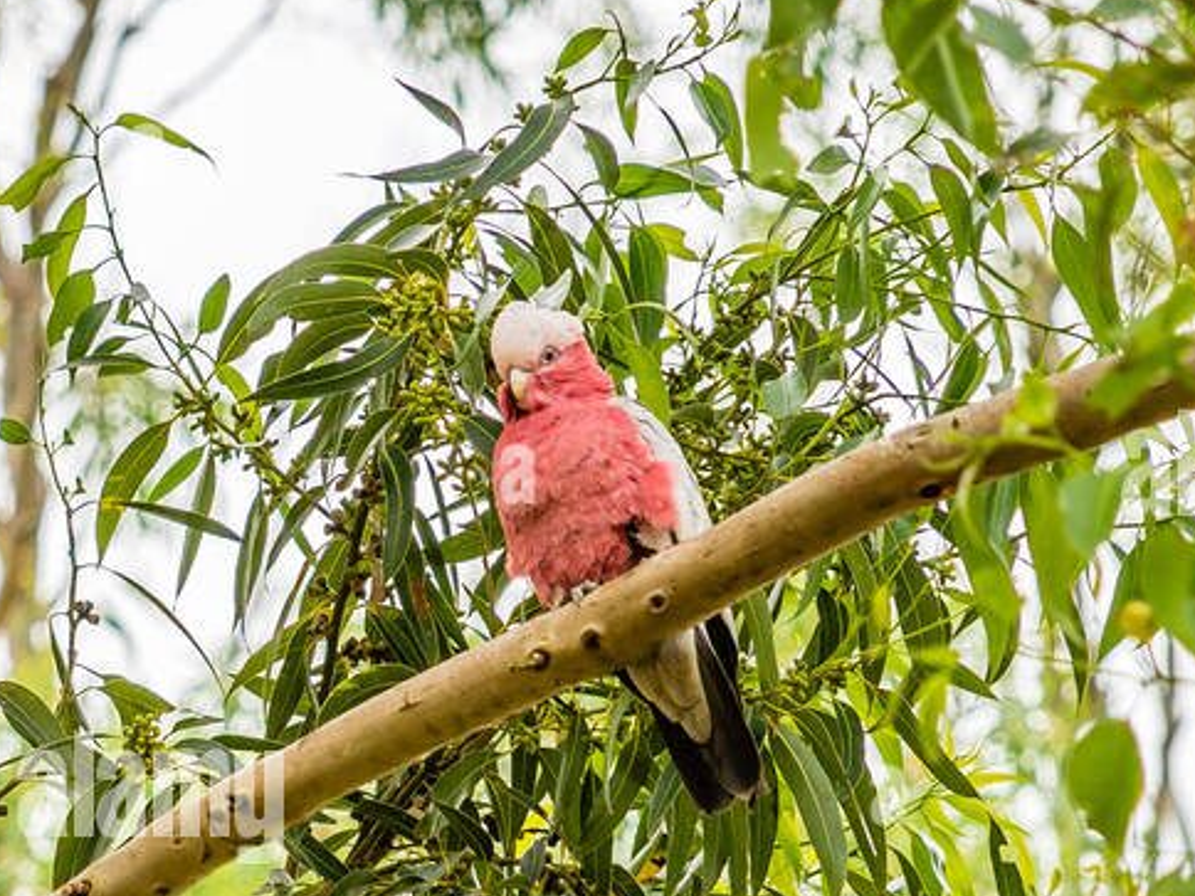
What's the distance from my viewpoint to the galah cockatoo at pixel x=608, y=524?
220.5 cm.
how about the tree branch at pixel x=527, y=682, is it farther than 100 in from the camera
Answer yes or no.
No.
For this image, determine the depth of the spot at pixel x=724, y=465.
230.8 cm.
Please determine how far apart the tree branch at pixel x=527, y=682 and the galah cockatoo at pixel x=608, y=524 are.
36.9 cm.
